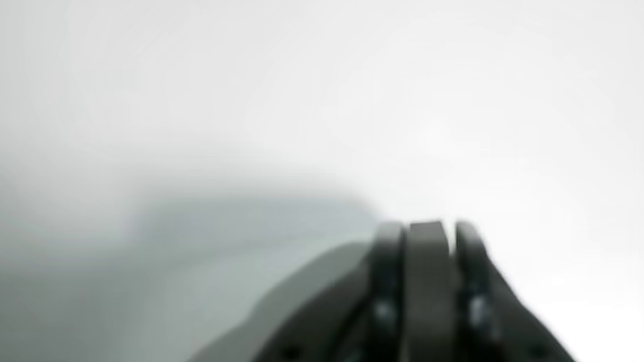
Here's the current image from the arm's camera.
Q: distance from camera to the surface at (117, 196)?
A: 0.137 m
Q: Range to the surface at (510, 67)?
A: 0.145 m
Q: Where along the depth axis is the surface at (73, 221), counting from the camera?
A: 0.135 m
Q: From this vantage point, how far off is the surface at (529, 220)?
A: 0.140 m
